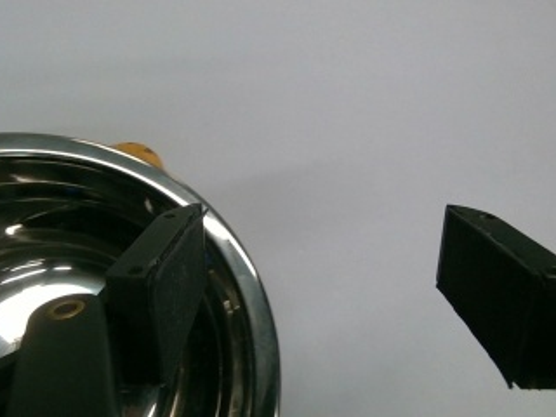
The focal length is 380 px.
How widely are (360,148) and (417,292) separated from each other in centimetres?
8.5

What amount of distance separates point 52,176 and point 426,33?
0.863 feet

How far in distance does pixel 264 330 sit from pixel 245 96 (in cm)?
13.5

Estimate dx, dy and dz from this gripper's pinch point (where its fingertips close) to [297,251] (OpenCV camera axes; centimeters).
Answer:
(-0.4, 1.3, 6.7)

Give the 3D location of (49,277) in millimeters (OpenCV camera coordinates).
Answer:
(-85, 26, 143)

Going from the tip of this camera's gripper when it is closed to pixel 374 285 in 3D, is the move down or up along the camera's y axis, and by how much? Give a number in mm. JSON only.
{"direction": "down", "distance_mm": 31}

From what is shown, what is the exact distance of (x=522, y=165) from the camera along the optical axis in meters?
0.25

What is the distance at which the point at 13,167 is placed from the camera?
0.11 meters

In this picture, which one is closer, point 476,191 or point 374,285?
point 374,285

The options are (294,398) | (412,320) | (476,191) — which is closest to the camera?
(294,398)

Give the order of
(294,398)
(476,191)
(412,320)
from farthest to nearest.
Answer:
1. (476,191)
2. (412,320)
3. (294,398)

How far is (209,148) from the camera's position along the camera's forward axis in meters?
0.19

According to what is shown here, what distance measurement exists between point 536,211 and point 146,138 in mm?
239

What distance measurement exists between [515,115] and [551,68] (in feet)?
0.27

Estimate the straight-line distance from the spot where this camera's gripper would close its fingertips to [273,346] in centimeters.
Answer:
3.7

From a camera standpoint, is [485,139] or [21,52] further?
[485,139]

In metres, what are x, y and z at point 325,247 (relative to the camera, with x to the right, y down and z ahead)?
(0.024, 0.019, 0.185)

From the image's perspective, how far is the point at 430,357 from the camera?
18.0 cm

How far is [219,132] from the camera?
0.19 metres

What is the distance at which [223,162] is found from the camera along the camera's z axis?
0.19 m

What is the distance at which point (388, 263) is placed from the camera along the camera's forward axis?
19.2cm

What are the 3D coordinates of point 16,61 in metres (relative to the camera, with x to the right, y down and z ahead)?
(-0.120, -0.068, 0.177)

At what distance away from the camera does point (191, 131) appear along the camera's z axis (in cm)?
18.8

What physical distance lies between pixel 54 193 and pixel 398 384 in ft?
0.53

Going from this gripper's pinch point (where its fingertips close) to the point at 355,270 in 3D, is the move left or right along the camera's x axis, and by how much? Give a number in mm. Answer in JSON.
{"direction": "right", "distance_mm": 25}

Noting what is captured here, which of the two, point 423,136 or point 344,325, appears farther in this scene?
point 423,136

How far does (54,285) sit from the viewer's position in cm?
14.2
